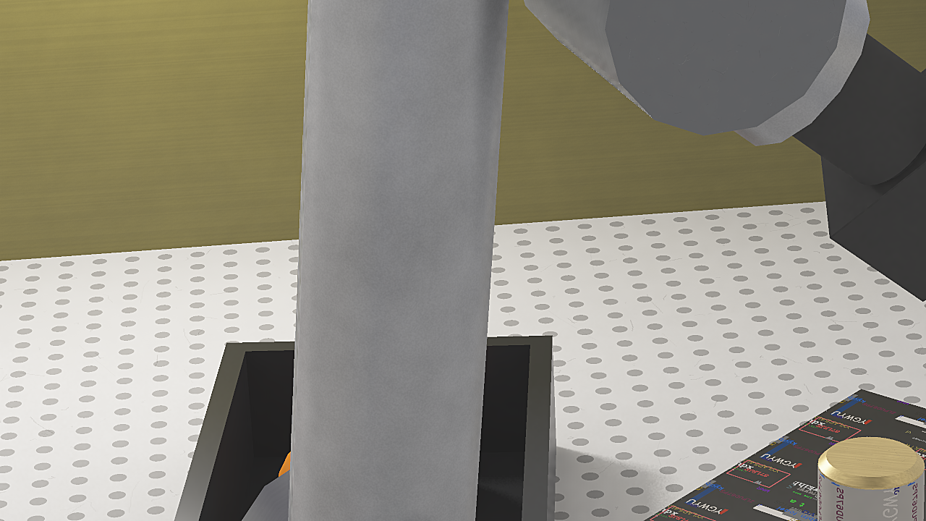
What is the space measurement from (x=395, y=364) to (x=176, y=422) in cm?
73.3

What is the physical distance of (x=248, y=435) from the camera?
1705 millimetres

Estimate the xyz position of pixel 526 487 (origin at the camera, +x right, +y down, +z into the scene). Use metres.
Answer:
(0.034, 0.123, 1.517)

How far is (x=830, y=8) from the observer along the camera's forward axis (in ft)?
3.501

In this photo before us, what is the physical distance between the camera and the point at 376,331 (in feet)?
3.506

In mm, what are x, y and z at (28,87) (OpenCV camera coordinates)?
(-312, -124, 2006)

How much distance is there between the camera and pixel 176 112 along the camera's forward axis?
6.637 ft

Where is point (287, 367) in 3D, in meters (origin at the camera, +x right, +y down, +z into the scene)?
(-0.107, 0.065, 1.703)

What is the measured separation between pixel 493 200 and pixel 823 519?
1.297 feet

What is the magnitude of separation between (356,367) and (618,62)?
0.508ft

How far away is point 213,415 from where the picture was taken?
5.308ft

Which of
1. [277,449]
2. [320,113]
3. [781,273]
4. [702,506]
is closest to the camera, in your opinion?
[320,113]

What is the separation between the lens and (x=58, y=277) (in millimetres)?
2020

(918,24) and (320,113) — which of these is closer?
(320,113)

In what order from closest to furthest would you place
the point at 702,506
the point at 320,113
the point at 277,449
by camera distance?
the point at 320,113
the point at 702,506
the point at 277,449

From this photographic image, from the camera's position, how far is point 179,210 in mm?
2052

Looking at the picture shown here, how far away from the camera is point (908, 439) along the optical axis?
1.664 metres

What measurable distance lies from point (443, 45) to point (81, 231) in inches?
41.61

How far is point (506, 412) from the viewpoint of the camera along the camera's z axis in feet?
5.606

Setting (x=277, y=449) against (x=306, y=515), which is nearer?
(x=306, y=515)

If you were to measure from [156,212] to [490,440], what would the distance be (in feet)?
1.435

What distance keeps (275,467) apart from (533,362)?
0.579ft
